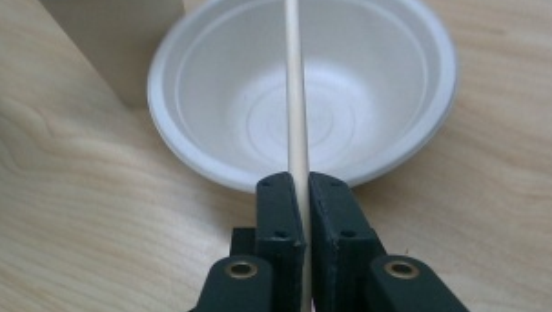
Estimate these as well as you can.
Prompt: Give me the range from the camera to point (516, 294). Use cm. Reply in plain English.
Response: The camera is separated from point (516, 294) by 16.1 cm.

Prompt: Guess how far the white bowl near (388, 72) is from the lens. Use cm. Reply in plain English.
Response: The white bowl near (388, 72) lies at roughly 20.7 cm from the camera.

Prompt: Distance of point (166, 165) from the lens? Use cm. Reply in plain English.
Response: Along the camera's viewing axis, point (166, 165) is 21.3 cm out.

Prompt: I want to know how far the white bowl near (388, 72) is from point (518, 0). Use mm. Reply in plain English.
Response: Between the white bowl near (388, 72) and point (518, 0), the distance is 119 mm.

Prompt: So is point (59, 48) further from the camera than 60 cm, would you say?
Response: No

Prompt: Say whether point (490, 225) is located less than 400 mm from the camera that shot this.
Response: Yes

